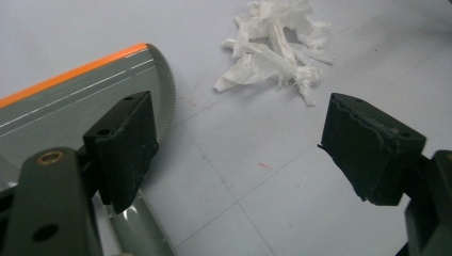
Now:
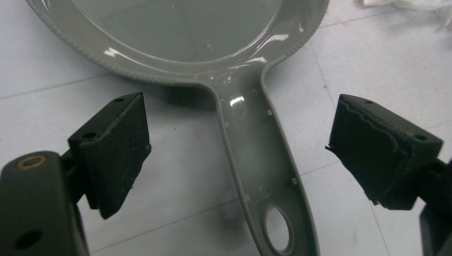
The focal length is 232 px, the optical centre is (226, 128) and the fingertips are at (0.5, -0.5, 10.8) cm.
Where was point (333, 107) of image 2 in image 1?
[213, 170]
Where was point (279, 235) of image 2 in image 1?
out of view
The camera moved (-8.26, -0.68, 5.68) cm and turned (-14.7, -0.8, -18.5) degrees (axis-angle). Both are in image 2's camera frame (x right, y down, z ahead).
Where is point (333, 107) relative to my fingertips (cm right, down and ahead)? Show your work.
Match in image 1: (213, 170)
Lens distortion: small
Without the rotation = (213, 170) rotated by (14.7, 0.8, 18.5) degrees = (213, 105)
Disparity in x = 213 − 333 = -120 px
Pixels from centre = 213 − 226 = -13 px
Depth = (focal length × move right − pixels from centre × move ahead) ÷ disparity = (232 × (-8.26) − (-13) × 5.68) ÷ (-120) = (-1916.32 − (-73.84)) ÷ (-120) = -1842.48 ÷ (-120) = 15.4 cm
Right of the camera = (x − centre x) × depth ÷ focal length = (333 − 226) × 15.4 ÷ 232 = 7.1 cm
Down from the camera = (y − centre y) × depth ÷ focal length = (107 − 128) × 15.4 ÷ 232 = -1.4 cm
Offset = (right, down, depth) − fingertips = (7.1, -1.4, 15.4) − (0.5, -0.5, 10.8) = (6.6, -0.9, 4.6) cm
If I closed now, would that point be between the fingertips? no
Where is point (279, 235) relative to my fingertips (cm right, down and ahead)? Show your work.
Match in image 1: out of view, so can't triangulate
Depth ≈ 13.6 cm
Right of the camera = (x − centre x) × depth ÷ focal length = (279 − 226) × 13.6 ÷ 232 = 3.1 cm
Down from the camera = (y − centre y) × depth ÷ focal length = (235 − 128) × 13.6 ÷ 232 = 6.3 cm
Offset = (right, down, depth) − fingertips = (3.1, 6.3, 13.6) − (0.5, -0.5, 10.8) = (2.6, 6.8, 2.8) cm
If I closed now, would that point be between the fingertips? no
